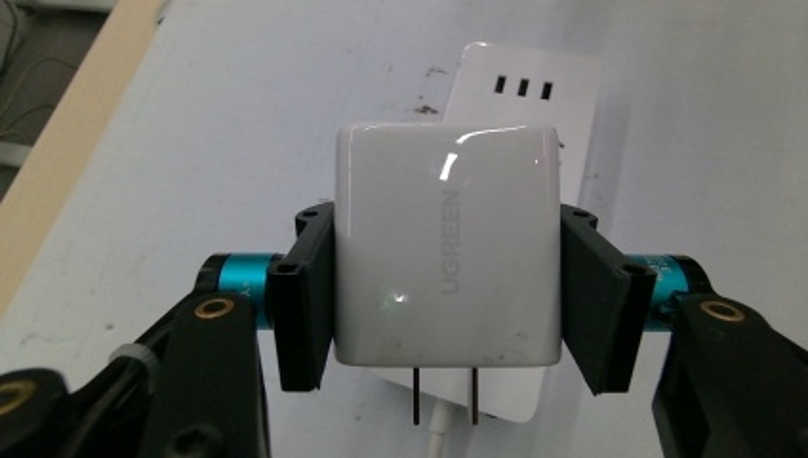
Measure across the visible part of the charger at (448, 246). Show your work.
Actual size ~ 4.2 cm
Edges: (336, 246), (559, 246)
Size in the image = 559 - 336 = 223 px
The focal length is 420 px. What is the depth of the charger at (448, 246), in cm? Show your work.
Depth = focal length * actual size / size in the image = 420 * 4.2 / 223 = 7.9 cm
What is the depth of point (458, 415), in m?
0.23
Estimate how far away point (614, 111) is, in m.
0.27
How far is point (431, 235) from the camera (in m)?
0.08
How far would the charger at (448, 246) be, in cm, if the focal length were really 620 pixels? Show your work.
Depth = focal length * actual size / size in the image = 620 * 4.2 / 223 = 11.7 cm
